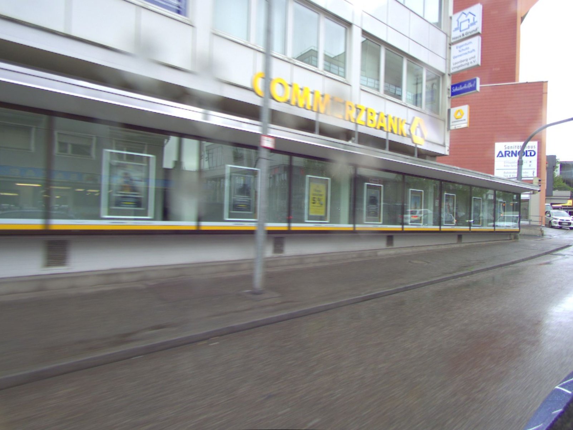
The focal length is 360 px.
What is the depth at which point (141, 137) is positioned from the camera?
7.67m

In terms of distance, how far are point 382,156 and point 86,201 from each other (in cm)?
764

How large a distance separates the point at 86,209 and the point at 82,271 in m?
1.40

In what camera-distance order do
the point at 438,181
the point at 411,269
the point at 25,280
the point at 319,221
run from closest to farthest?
1. the point at 25,280
2. the point at 411,269
3. the point at 319,221
4. the point at 438,181

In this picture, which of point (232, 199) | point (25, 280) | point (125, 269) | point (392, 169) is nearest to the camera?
point (25, 280)

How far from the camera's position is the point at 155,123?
22.2ft

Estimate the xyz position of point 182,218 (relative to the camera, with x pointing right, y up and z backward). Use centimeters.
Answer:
(-228, -6, -777)

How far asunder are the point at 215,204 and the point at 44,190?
3668mm

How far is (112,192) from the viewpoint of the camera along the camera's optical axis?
266 inches

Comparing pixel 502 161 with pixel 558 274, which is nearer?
pixel 558 274

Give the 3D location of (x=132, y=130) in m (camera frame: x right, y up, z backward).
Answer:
(-3.03, 1.60, -6.94)

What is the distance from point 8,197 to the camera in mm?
6498

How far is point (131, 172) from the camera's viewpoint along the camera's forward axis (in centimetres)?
698

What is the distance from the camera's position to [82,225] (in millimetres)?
6189

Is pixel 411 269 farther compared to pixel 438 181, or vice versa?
pixel 438 181

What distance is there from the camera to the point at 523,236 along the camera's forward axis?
18.9 m

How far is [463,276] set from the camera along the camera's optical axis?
8.47 metres

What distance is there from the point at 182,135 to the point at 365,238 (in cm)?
680

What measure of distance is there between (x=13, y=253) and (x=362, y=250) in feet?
28.2

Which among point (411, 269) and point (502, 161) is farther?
point (502, 161)

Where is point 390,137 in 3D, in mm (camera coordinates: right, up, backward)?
(3414, 2472, -11727)

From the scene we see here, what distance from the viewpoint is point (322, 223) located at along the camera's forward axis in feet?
32.1

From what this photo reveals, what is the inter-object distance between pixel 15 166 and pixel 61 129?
3.43ft
